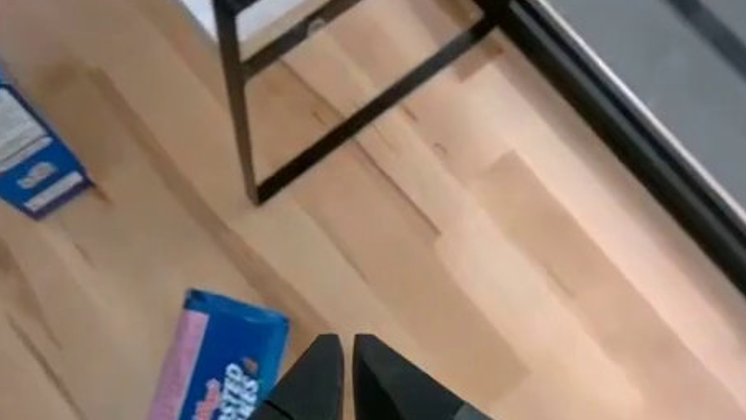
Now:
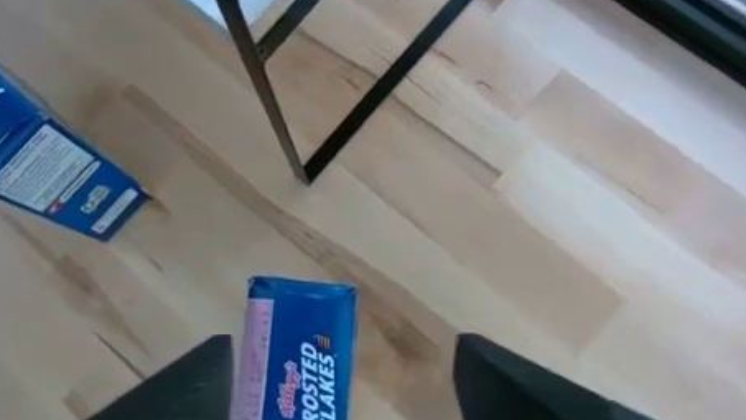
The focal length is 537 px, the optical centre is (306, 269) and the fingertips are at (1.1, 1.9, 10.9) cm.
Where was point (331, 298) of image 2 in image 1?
[265, 324]
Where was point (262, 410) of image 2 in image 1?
out of view
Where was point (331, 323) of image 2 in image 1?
[261, 349]
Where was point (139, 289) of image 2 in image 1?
[62, 276]
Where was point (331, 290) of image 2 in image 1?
[267, 316]
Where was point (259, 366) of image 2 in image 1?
[181, 380]
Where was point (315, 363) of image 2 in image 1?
[238, 385]
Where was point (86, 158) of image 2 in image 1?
[37, 132]
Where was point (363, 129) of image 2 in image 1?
[320, 164]
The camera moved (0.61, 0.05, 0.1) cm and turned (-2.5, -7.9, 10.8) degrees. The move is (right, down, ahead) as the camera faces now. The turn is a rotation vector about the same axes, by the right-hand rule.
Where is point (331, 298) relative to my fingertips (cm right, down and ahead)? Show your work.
Match in image 1: (265, 324)
Lens distortion: small
Corrected for the turn = (265, 324) rotated by (2.5, 7.9, -10.8) degrees = (348, 300)
Disparity in x = 348 - 331 = 17 px
Pixels from centre = 348 - 306 = 42 px
Depth = (focal length × move right - pixels from centre × move ahead) / disparity = (537 × 0.61 - 42 × 0.1) / 17 = (327.57 - 4.2) / 17 = 323.37 / 17 = 19.0 cm
Right of the camera = (x - centre x) × depth / focal length = (331 - 306) × 19.0 / 537 = 0.9 cm
Down from the camera = (y - centre y) × depth / focal length = (298 - 269) × 19.0 / 537 = 1.0 cm
From the fingertips = (right, down, depth) - fingertips = (0.9, 1.0, 19.0) - (1.1, 1.9, 10.9) = (-0.2, -0.9, 8.1) cm
Between the fingers? no
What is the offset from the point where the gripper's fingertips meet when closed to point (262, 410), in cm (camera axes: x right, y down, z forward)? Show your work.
Match in image 1: out of view, so can't triangulate
Depth ≈ 18.4 cm
Right of the camera = (x - centre x) × depth / focal length = (262 - 306) × 18.4 / 537 = -1.5 cm
Down from the camera = (y - centre y) × depth / focal length = (410 - 269) × 18.4 / 537 = 4.8 cm
From the fingertips = (right, down, depth) - fingertips = (-1.5, 4.8, 18.4) - (1.1, 1.9, 10.9) = (-2.6, 2.9, 7.5) cm
Between the fingers? no
